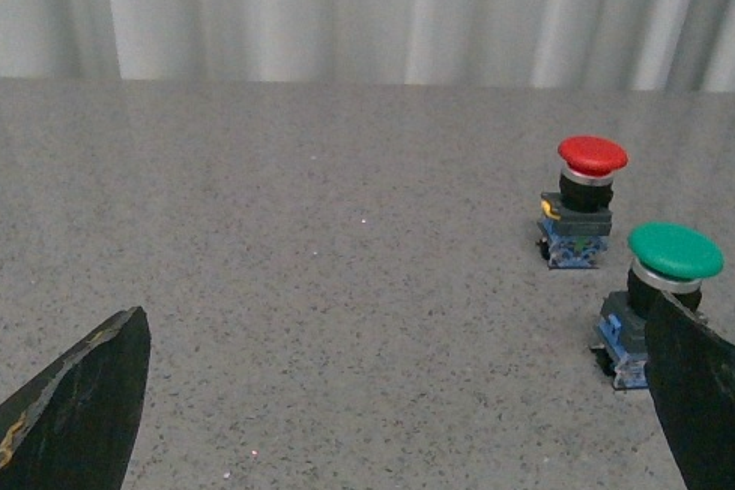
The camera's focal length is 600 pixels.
[request] To tow the green button near (671, 250) closer to the centre of the photo, which side of it should the rope be tied to, left or right?
[reply] Left.
[request] Counting pixel columns from the left edge, does the red button near (591, 155) come after the middle column?
[reply] Yes.
